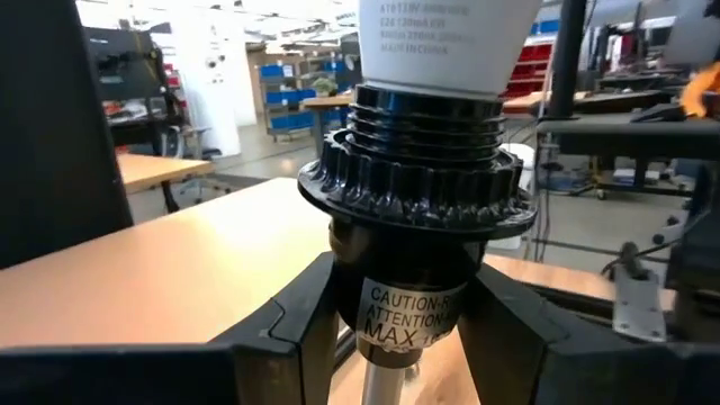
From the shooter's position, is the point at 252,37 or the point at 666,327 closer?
the point at 666,327

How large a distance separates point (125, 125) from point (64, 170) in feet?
5.199

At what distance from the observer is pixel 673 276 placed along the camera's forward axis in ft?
1.331

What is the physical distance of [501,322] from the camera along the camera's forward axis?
0.072 metres

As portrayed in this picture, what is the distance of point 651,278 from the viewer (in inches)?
20.95

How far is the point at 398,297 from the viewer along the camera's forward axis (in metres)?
0.081

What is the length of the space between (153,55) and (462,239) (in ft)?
9.202

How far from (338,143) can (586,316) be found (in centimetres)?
53.3

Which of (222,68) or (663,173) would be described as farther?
(222,68)

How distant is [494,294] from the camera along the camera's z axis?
7.8 centimetres

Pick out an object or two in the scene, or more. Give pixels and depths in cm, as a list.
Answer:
- black socket [411,214]: 7.2 cm

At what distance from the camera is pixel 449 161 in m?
0.074

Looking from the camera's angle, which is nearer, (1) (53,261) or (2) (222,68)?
(1) (53,261)

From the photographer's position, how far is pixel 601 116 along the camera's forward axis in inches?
29.85

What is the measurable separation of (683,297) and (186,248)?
87.9 centimetres

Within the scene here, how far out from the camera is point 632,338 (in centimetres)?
43.6

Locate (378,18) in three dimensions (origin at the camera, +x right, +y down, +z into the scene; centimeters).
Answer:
(0.3, -3.7, 7.1)

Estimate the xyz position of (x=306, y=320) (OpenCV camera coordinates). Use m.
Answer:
(-0.010, 0.021, 0.066)
